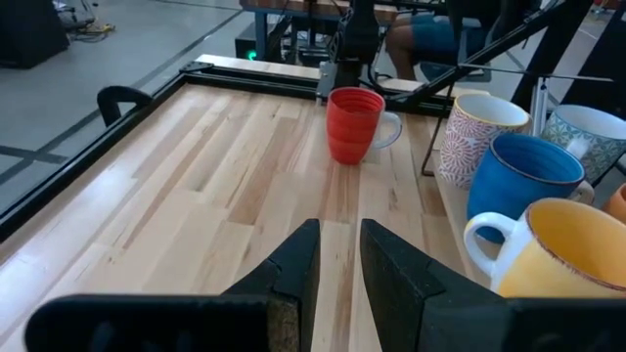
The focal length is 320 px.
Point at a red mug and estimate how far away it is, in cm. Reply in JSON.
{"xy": [354, 124], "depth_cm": 46.2}
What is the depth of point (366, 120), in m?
0.459
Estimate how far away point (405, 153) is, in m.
0.570
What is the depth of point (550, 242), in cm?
27.0
